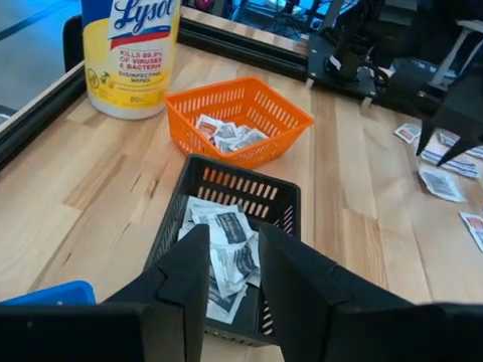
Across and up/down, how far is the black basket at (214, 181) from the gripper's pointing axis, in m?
left by 0.002 m, down by 0.055 m
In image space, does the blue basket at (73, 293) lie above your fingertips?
no
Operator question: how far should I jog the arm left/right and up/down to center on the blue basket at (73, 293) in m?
left by 0.092 m, down by 0.076 m
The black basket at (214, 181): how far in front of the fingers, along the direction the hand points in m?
0.214 m
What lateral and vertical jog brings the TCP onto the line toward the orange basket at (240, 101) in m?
right by 0.037 m, up by 0.008 m
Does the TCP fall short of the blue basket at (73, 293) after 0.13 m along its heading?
no
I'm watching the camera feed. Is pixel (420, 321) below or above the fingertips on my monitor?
below
